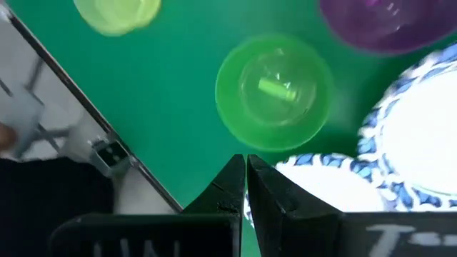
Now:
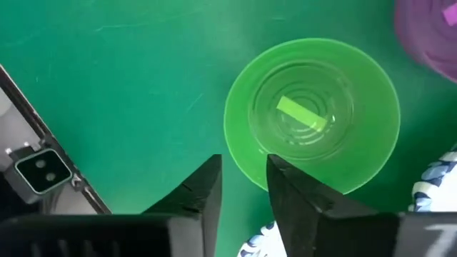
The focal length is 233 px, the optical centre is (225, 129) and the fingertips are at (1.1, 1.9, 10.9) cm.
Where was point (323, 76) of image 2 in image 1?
[287, 60]
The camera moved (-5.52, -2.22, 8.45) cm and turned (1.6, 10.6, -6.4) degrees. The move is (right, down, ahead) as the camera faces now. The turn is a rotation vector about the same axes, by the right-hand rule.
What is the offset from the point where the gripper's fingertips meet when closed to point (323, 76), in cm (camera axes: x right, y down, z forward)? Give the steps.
Match in image 1: (287, 60)
Lens distortion: small
Without the rotation = (287, 60) rotated by (-1.6, -10.6, 6.4) degrees = (249, 74)
Disparity in x = 249 - 323 = -74 px
Pixels from centre = 249 - 225 = 24 px
Depth = (focal length × move right - pixels from centre × move ahead) / disparity = (233 × (-5.52) - 24 × 8.45) / (-74) = (-1286.16 - 202.8) / (-74) = -1488.96 / (-74) = 20.1 cm
Right of the camera = (x - centre x) × depth / focal length = (323 - 225) × 20.1 / 233 = 8.5 cm
Down from the camera = (y - centre y) × depth / focal length = (76 - 129) × 20.1 / 233 = -4.6 cm
Offset = (right, down, depth) - fingertips = (8.5, -4.6, 20.1) - (1.1, 1.9, 10.9) = (7.4, -6.5, 9.2) cm
Would closing now pinch that exact spot? no
